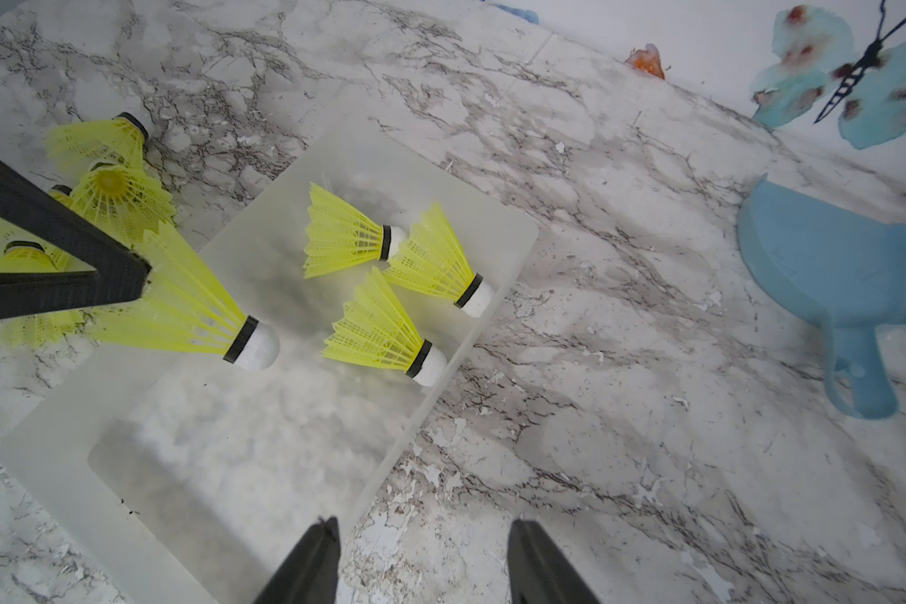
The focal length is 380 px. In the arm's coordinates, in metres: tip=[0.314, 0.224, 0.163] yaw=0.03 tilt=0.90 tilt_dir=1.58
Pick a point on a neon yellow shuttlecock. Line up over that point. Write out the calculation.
Neon yellow shuttlecock: at (375, 337)
Where the gripper would land: (409, 533)
Offset right in the picture ≈ -0.022 m
Offset up in the picture ≈ 0.101 m
Picture right, in the arm's axes = (cos(yaw), sin(yaw)) = (cos(0.03), sin(0.03)) = (1.000, 0.030)
Picture up, in the arm's axes = (-sin(yaw), cos(yaw)) = (-0.030, 1.000)
Move = offset right × picture right + offset up × picture up = -0.022 × (1.000, 0.030) + 0.101 × (-0.030, 1.000) = (-0.025, 0.100) m
Goal = tip + move = (0.314, 0.224) + (-0.025, 0.100) = (0.289, 0.324) m
Length of the move = √((-0.025)² + 0.100²) = 0.103 m
Lined up to begin with (within 0.02 m)? 0.103 ≥ 0.02, so no
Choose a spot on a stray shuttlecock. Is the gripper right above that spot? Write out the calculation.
Stray shuttlecock: at (84, 143)
Where the gripper would land: (409, 533)
Offset right in the picture ≈ -0.248 m
Offset up in the picture ≈ 0.242 m
Picture right, in the arm's axes = (cos(yaw), sin(yaw)) = (cos(0.03), sin(0.03)) = (1.000, 0.030)
Picture up, in the arm's axes = (-sin(yaw), cos(yaw)) = (-0.030, 1.000)
Move = offset right × picture right + offset up × picture up = -0.248 × (1.000, 0.030) + 0.242 × (-0.030, 1.000) = (-0.255, 0.235) m
Goal = tip + move = (0.314, 0.224) + (-0.255, 0.235) = (0.059, 0.459) m
Length of the move = √((-0.255)² + 0.235²) = 0.347 m
Lined up (within 0.02 m)? 0.347 ≥ 0.02, so no
